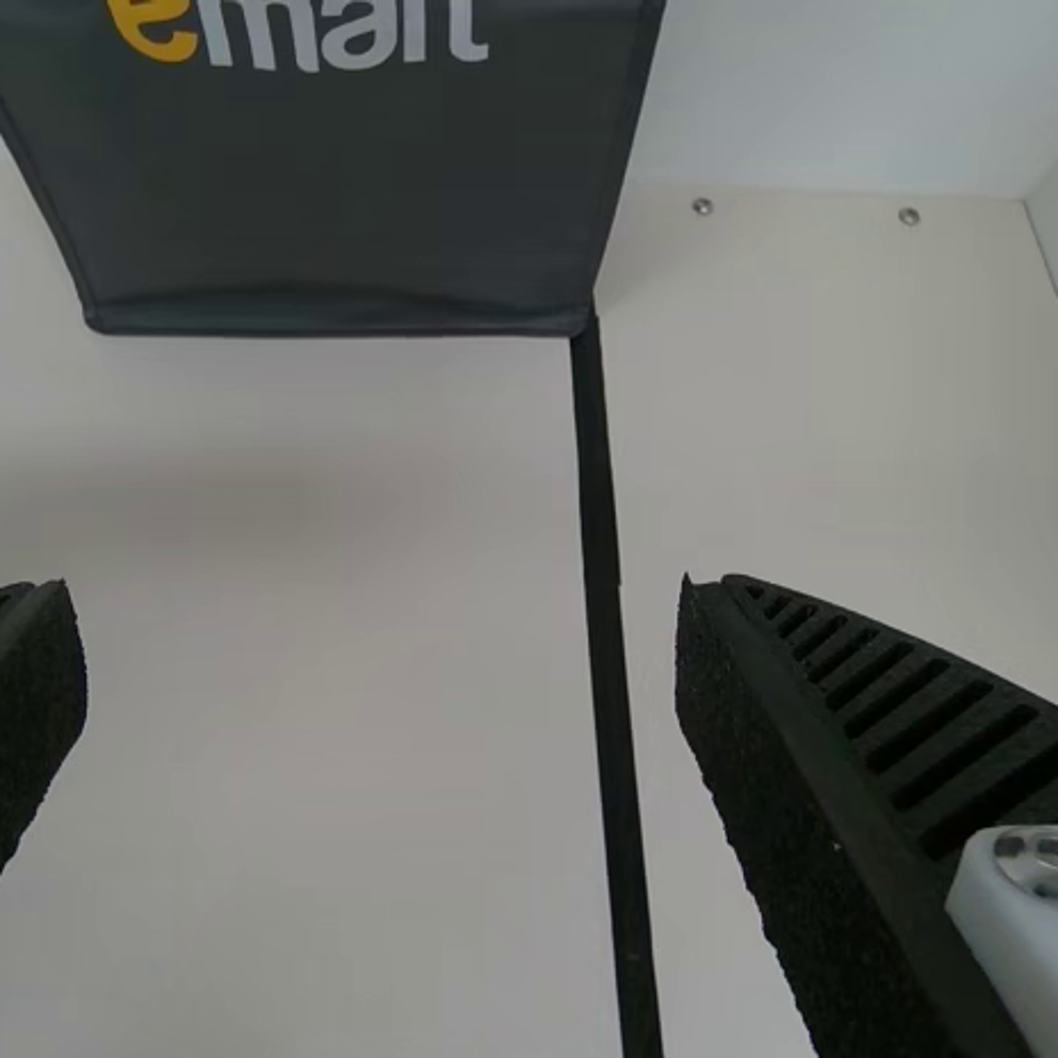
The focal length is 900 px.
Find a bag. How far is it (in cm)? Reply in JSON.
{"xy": [242, 165], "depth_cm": 41.2}
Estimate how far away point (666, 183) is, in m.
0.60
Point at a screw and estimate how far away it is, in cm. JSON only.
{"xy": [1047, 865], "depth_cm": 6.1}
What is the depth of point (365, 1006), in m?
0.38
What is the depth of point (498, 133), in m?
0.40
